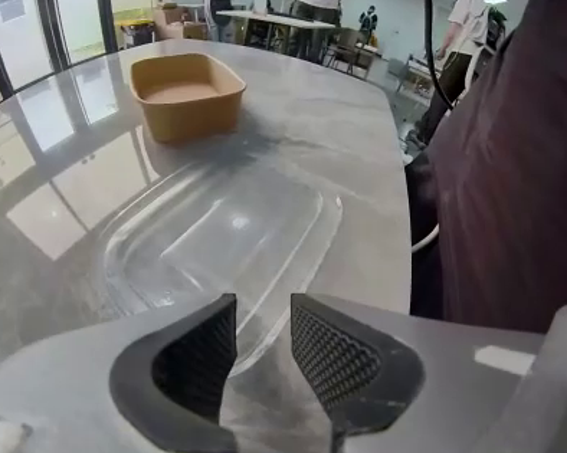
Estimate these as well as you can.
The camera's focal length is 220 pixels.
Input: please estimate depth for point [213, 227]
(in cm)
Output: 15 cm
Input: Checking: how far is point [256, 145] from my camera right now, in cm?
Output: 21 cm
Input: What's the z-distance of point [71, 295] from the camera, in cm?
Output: 10 cm
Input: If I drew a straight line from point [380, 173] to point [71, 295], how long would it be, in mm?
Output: 286 mm
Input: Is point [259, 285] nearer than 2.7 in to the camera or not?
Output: nope
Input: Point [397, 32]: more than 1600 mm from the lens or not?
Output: yep
